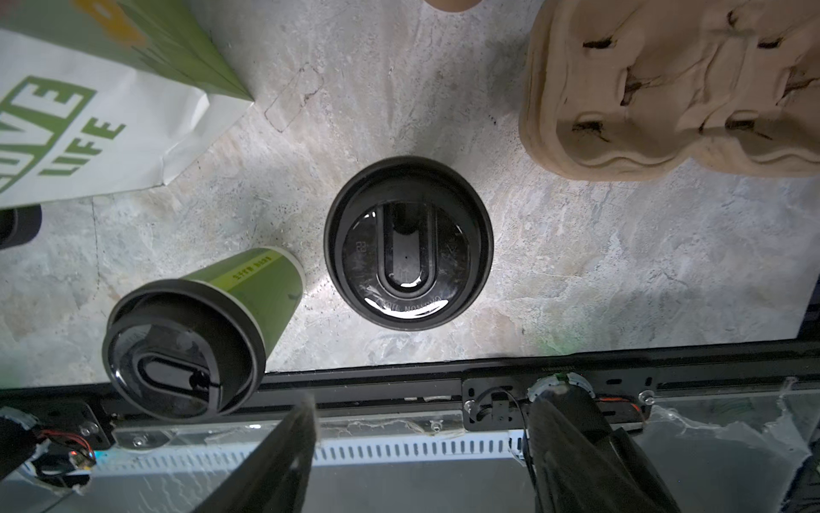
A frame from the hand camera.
> the black sip lid at pixel (408,230) how wide
Use millimeters. A rough figure will do.
86
> I need to know which of the black sip lid at pixel (408,230) and the brown cup carrier at pixel (659,82) is farther from the camera.
brown cup carrier
